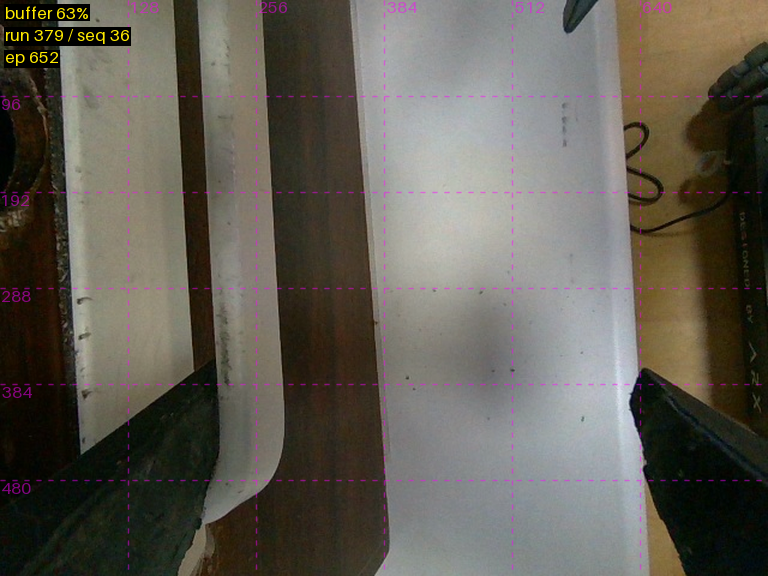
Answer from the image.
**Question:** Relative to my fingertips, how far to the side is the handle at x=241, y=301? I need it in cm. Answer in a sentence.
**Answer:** In the left-right direction, the handle at x=241, y=301 is displaced from the claw by 3.7 cm left.

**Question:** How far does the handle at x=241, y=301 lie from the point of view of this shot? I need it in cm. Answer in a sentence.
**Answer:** The camera sees the handle at x=241, y=301 at a depth of 9.0 cm.

